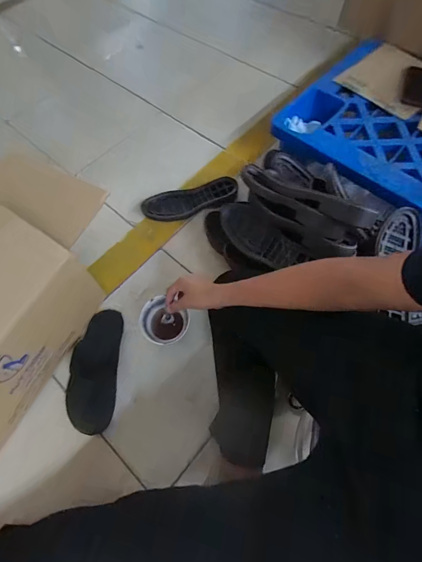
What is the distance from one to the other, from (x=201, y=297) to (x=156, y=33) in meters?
1.22

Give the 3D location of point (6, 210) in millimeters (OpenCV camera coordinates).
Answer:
(-359, -125, 521)

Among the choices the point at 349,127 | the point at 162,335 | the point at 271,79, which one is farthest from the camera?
the point at 271,79

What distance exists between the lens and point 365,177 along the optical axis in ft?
2.52

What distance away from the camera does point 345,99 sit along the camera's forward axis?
853 millimetres

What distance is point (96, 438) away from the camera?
65.7cm

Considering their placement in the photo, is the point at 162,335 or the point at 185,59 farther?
the point at 185,59

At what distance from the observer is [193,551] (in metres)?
0.43

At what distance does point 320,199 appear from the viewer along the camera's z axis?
2.121ft

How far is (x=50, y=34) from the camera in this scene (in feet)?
4.07

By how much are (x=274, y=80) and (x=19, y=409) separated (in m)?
1.32

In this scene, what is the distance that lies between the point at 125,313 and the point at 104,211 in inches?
12.20

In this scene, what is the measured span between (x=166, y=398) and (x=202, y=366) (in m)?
0.10

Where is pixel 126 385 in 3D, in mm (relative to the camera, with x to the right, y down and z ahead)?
(-191, 232, 708)

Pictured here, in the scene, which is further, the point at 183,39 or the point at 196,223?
the point at 183,39

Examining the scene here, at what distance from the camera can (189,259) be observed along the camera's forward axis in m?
0.84

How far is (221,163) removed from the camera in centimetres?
96.2

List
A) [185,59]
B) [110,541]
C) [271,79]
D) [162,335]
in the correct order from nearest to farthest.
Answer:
1. [110,541]
2. [162,335]
3. [271,79]
4. [185,59]

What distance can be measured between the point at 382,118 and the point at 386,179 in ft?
0.65

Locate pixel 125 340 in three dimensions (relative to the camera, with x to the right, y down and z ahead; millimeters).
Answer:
(-207, 141, 747)

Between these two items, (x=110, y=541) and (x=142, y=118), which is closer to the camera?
(x=110, y=541)

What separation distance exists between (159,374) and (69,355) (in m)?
0.22

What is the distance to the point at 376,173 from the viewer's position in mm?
747
